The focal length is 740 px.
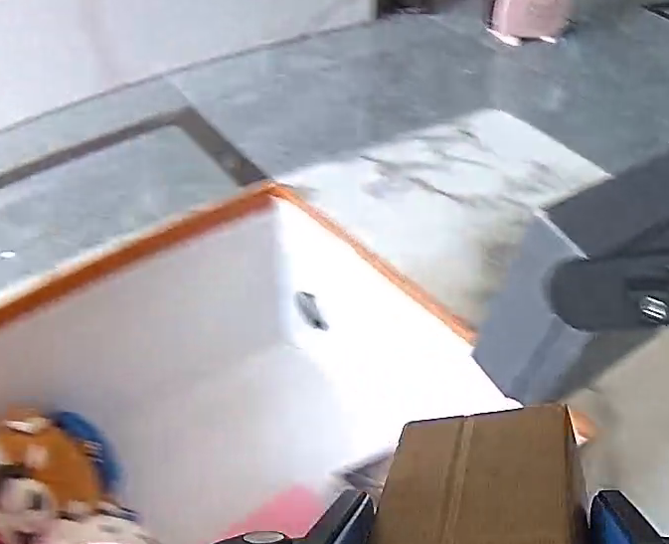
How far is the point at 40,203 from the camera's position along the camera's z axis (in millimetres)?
1347

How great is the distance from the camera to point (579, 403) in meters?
0.421

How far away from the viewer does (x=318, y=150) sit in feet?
4.806

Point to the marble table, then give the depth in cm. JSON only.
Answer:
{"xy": [484, 160], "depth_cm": 63.6}

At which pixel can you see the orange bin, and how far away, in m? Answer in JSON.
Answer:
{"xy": [18, 300], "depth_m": 0.324}

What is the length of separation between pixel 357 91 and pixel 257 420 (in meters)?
1.336

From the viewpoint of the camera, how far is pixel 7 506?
30.7cm

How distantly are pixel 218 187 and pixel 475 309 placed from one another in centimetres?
94.7

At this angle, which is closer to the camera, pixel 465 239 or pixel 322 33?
pixel 465 239

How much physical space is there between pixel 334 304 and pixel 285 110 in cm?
125.8

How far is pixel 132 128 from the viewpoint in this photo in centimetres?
155.2

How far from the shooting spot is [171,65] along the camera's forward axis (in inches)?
68.64

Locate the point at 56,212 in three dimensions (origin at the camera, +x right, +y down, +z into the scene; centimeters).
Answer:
(-52.6, -11.6, 132.1)

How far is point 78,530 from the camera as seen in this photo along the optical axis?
30.0 centimetres

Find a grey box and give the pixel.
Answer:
(531, 320)

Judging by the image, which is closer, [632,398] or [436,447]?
[436,447]

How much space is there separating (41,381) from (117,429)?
6.9 centimetres

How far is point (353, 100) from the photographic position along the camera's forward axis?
162.3 centimetres

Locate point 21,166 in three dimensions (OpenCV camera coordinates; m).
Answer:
(-0.665, -0.225, 1.453)

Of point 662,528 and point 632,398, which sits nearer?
point 662,528
